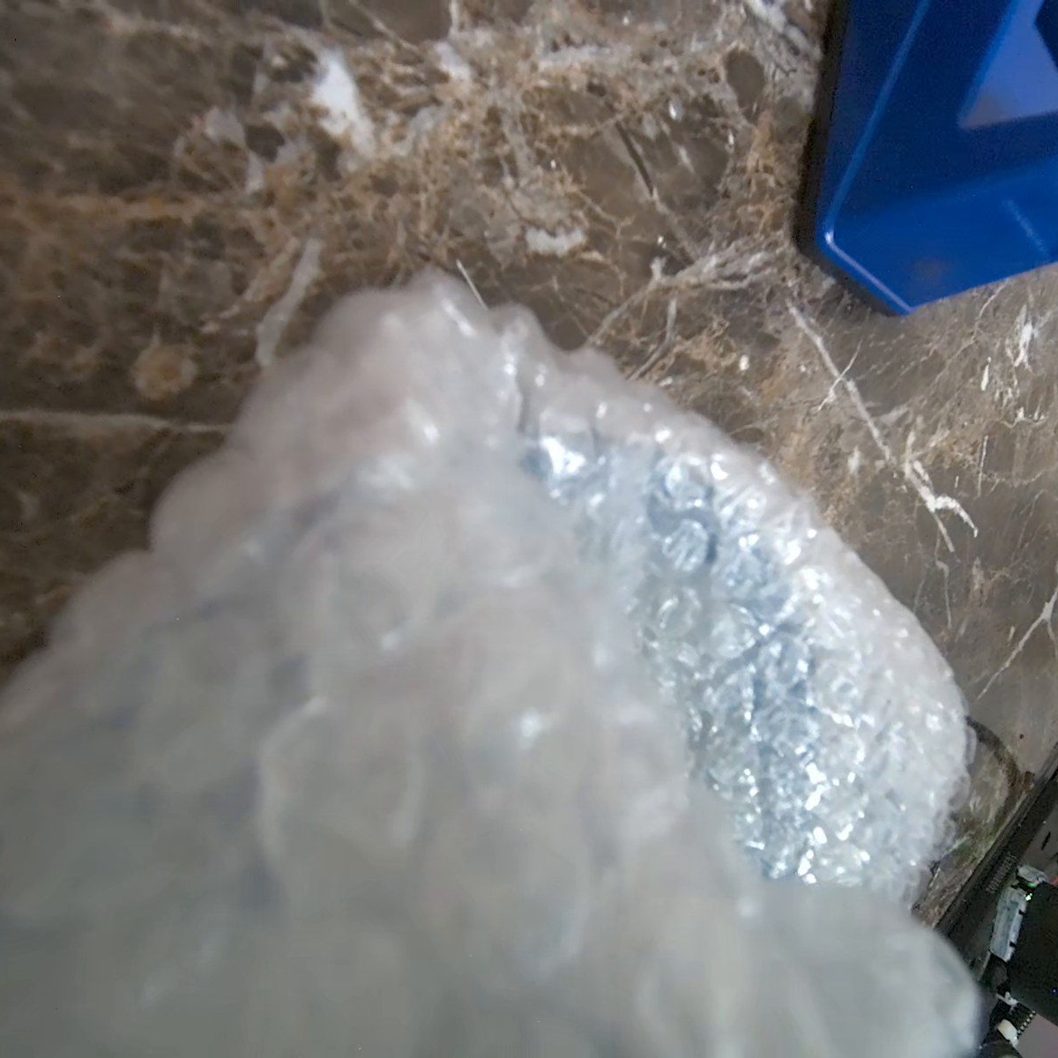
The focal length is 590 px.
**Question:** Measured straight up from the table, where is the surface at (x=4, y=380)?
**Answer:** Its height is 0 cm.

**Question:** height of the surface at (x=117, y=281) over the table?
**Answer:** Its height is 0 cm.

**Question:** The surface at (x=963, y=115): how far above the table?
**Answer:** Its height is 4 cm.

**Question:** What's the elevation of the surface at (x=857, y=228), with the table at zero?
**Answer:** It's 2 cm up.

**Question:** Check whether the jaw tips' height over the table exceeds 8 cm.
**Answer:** no

